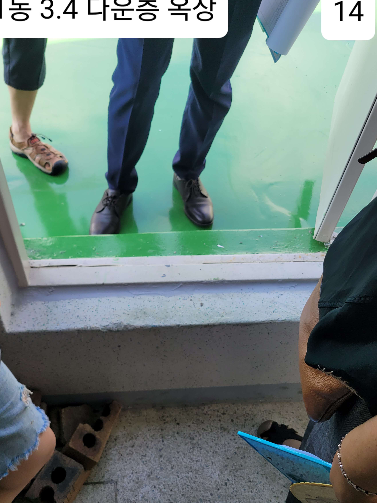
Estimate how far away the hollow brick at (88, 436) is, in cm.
127.3
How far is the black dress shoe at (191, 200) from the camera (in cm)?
162.7
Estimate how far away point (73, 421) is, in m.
1.28
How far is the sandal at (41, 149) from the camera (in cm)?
177.9
